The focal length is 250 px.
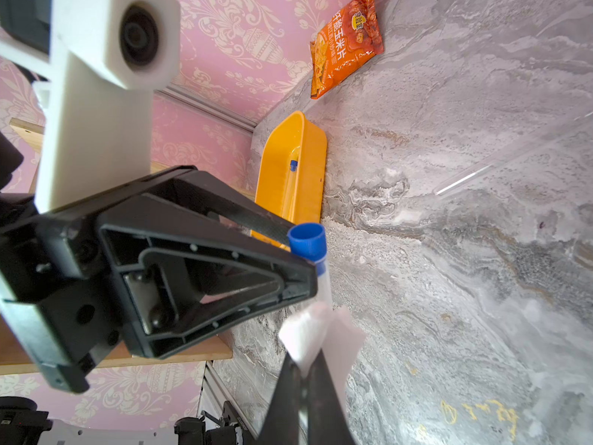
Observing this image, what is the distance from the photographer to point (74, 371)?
3.87 inches

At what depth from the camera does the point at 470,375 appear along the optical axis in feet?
0.71

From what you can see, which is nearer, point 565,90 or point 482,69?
point 565,90

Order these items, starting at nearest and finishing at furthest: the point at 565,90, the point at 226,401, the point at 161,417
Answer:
the point at 565,90 < the point at 226,401 < the point at 161,417

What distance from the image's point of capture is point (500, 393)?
19.8 centimetres

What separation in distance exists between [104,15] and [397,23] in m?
0.42

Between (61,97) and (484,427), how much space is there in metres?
0.32

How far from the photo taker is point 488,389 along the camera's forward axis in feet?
0.67

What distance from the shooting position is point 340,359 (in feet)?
0.31

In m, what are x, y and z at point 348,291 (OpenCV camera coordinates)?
(0.073, 0.090, 0.355)

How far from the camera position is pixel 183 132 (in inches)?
31.16

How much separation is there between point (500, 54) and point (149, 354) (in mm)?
364

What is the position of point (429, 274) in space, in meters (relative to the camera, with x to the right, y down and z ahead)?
(0.140, 0.050, 0.263)

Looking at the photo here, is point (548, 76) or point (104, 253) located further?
point (548, 76)

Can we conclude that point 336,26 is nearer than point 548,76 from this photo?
No

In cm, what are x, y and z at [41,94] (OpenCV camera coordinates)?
(-9.5, -4.4, 9.4)

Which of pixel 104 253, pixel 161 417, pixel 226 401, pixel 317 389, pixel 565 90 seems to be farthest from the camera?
pixel 161 417

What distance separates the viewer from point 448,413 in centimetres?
22.5

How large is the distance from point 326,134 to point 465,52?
0.794ft

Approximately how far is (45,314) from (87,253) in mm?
21

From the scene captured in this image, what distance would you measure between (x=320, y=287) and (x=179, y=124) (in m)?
0.83

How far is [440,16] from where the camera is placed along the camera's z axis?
12.24 inches

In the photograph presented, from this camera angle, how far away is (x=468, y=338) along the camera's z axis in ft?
0.73
